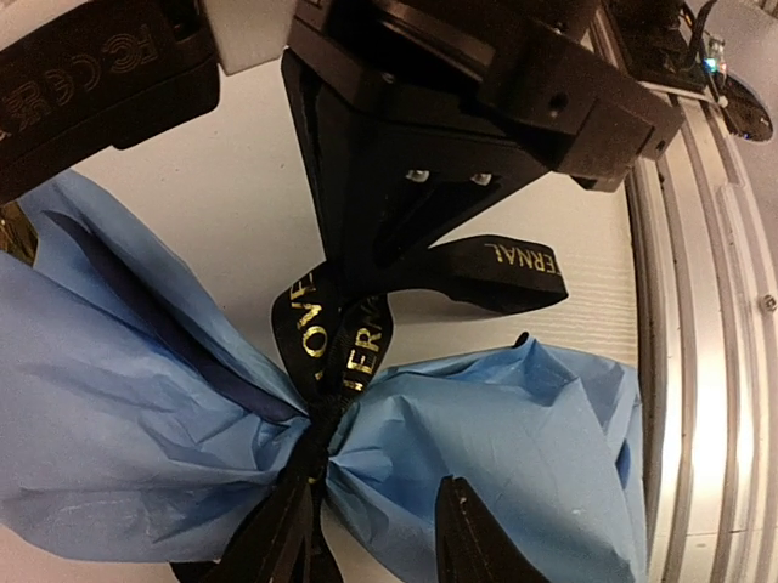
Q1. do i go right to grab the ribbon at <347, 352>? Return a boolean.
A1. False

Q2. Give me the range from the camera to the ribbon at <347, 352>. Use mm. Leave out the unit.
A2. 132

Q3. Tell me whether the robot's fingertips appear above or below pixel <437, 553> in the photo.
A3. Above

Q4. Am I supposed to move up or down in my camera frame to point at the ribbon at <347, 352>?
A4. up

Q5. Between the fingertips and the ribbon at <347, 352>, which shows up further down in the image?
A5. The fingertips

